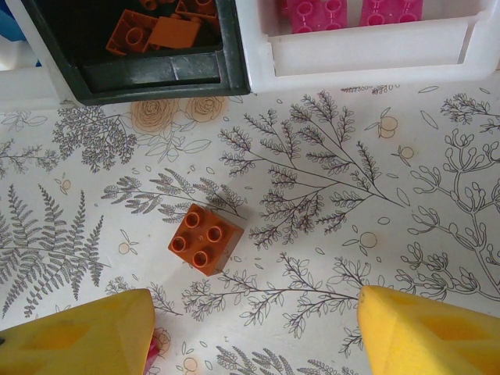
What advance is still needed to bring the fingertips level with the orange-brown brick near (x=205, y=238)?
It's 0.078 m.
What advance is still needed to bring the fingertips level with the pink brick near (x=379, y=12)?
It's 0.125 m.
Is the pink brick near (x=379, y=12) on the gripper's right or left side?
Should be right.
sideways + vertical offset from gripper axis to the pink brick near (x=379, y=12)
In gripper coordinates, pointing the fingers straight at the pink brick near (x=379, y=12) calls for a shift of 0.071 m to the right and 0.089 m up.
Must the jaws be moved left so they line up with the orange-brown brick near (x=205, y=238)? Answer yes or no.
Yes.
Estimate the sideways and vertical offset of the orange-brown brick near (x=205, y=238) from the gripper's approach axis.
You'd move 0.027 m to the left and 0.030 m down.
